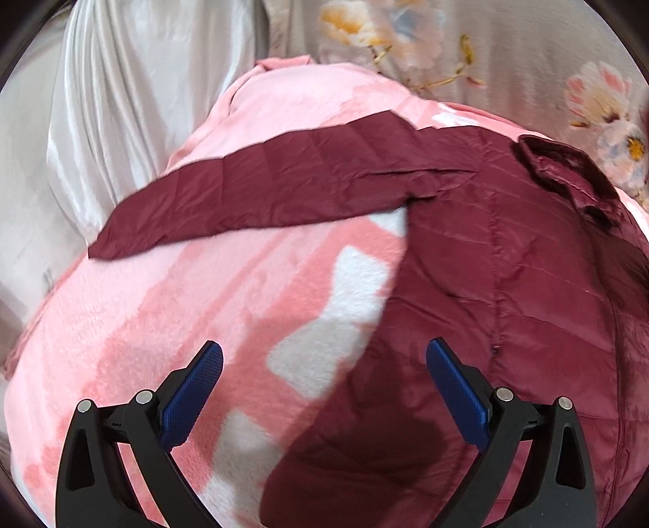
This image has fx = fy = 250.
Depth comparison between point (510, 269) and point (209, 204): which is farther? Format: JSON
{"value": "point (209, 204)"}
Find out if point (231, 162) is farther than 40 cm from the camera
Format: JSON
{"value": false}
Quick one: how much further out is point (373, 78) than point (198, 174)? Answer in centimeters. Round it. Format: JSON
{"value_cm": 12}
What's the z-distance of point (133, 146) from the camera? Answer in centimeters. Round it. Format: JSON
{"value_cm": 27}
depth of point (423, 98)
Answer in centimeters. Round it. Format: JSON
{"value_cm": 45}
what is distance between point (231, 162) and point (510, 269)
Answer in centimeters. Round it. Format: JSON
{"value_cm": 32}
